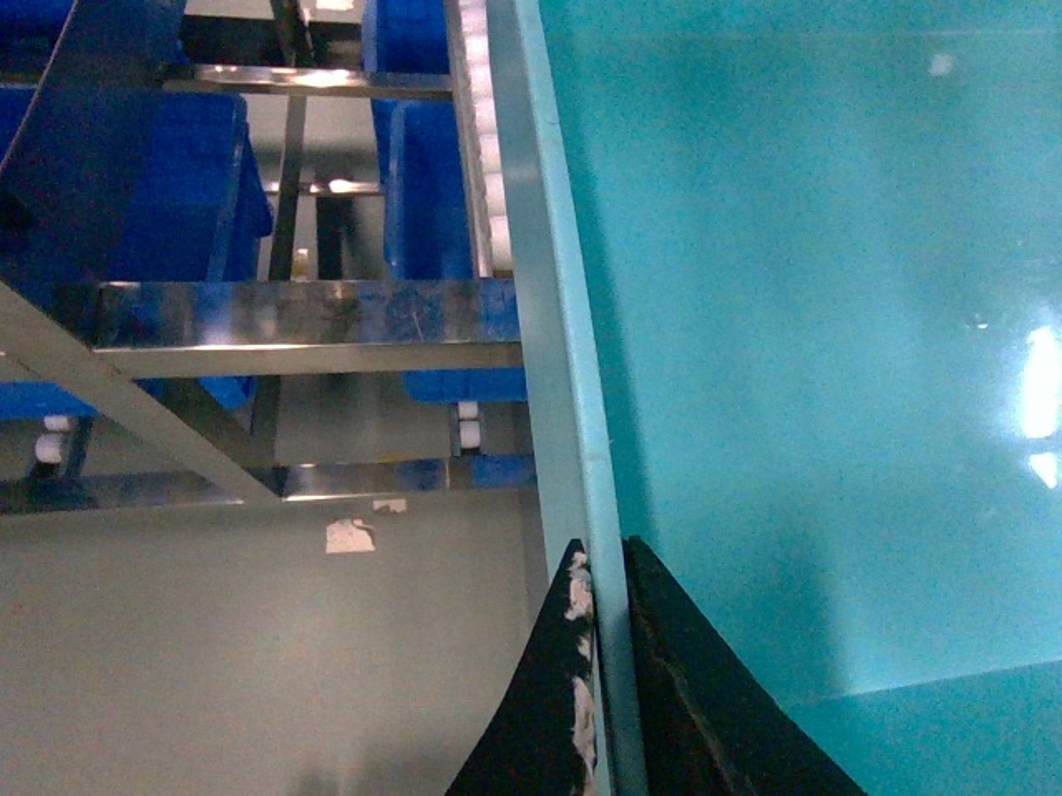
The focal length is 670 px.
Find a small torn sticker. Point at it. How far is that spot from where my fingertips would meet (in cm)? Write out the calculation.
Where the fingertips would meet: at (601, 563), depth ≈ 10.0 cm
Small torn sticker: at (349, 534), depth ≈ 90.8 cm
Forward = object depth − fingertip depth = 90.8 − 10.0 = 80.8 cm
Right of the fingertips ≈ -27.0 cm
Down from the fingertips ≈ 14.5 cm
Straight-line distance = √(forward² + right² + down²) = √(80.8² + (-27.0)² + 14.5²) = 86.4 cm
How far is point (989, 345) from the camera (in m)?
0.218
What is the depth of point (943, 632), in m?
0.194
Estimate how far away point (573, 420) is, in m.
0.090
